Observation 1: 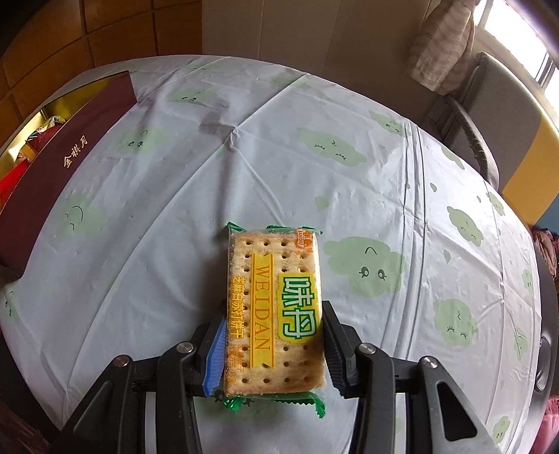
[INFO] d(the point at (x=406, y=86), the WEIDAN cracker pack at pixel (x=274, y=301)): 123.4 cm
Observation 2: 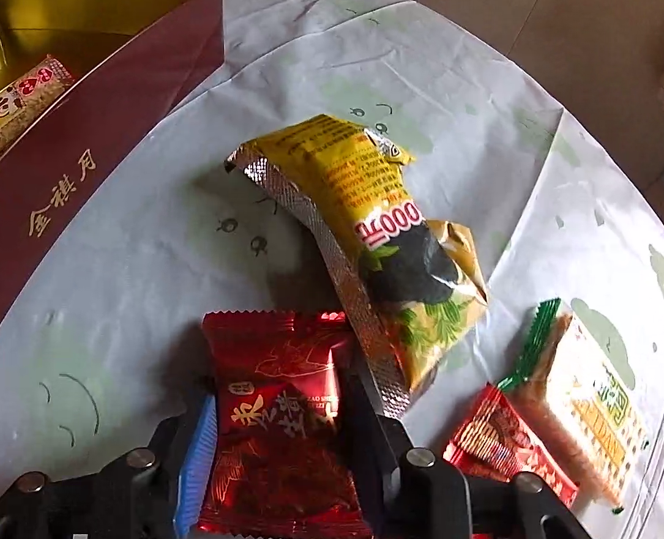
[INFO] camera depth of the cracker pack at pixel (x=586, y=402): 12.6 cm
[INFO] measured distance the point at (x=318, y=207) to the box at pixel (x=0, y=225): 11.2 cm
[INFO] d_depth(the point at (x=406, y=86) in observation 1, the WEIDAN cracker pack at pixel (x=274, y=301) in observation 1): 72.3 cm
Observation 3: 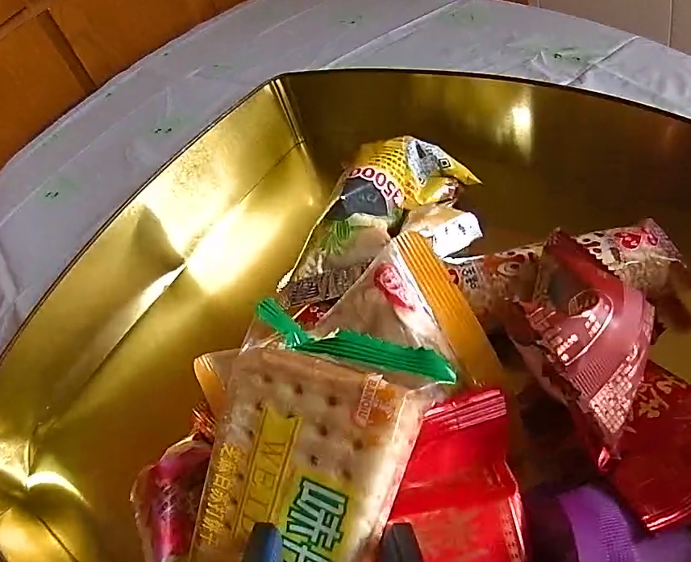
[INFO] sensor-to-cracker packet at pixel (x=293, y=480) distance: 11.3 cm
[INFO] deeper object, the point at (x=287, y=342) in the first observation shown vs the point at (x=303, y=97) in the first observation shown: the point at (x=303, y=97) in the first observation shown
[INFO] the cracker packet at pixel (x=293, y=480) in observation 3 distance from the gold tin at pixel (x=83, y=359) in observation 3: 15.9 cm
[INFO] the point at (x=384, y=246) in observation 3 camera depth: 17.1 cm
